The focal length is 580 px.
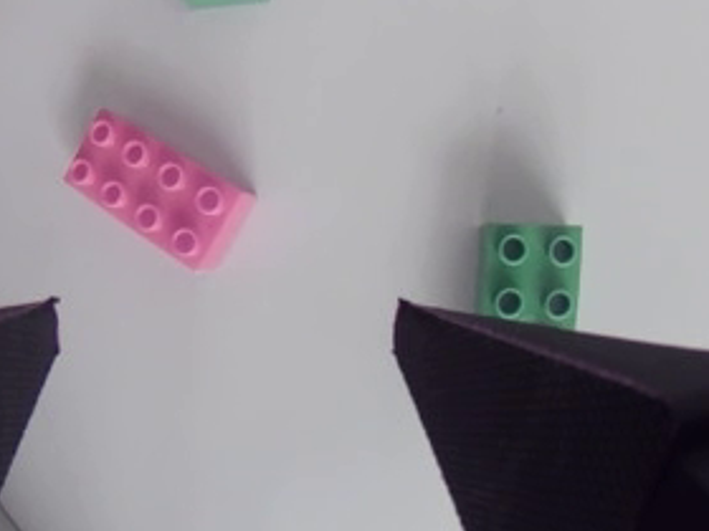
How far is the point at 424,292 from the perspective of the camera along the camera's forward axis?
19.6 centimetres

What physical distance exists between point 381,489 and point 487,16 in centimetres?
17.2

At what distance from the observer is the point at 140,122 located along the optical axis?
0.203 meters

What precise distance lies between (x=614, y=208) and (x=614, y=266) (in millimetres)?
20

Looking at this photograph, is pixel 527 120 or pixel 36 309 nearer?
pixel 36 309

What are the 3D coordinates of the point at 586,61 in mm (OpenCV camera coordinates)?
(86, -68, 187)

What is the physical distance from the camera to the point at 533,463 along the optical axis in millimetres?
78

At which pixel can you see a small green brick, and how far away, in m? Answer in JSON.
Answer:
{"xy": [530, 271], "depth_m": 0.172}

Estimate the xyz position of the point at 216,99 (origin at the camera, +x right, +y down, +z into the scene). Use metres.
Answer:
(-0.050, -0.060, 0.200)

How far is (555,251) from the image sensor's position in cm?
17.3

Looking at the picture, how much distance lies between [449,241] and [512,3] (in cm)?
8.8

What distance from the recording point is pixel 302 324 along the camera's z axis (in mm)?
200

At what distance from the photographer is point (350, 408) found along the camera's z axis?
200 mm

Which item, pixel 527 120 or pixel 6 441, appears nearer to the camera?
pixel 6 441

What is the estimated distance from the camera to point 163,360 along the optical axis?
206 mm

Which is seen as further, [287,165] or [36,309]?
[287,165]

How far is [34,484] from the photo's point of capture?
215 millimetres

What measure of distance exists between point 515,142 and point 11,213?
0.201m
